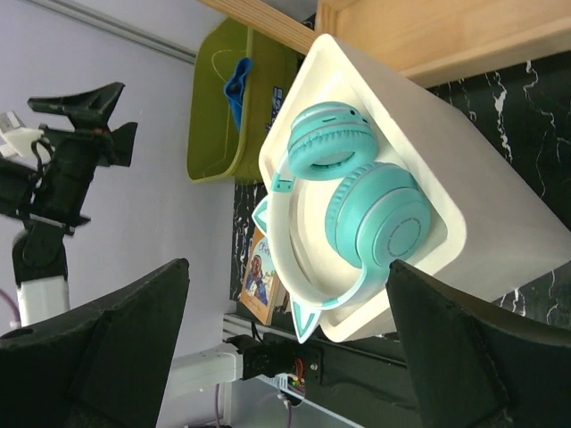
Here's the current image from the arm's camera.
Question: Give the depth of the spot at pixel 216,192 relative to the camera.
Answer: The camera is 1.011m from the spot at pixel 216,192.

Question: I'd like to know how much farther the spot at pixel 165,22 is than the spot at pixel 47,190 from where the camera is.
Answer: 0.392m.

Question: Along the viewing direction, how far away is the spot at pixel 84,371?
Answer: Maybe 0.075m.

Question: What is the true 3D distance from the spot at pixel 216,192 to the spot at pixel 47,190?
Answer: Around 0.555m.

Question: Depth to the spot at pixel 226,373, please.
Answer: Its depth is about 0.647m.

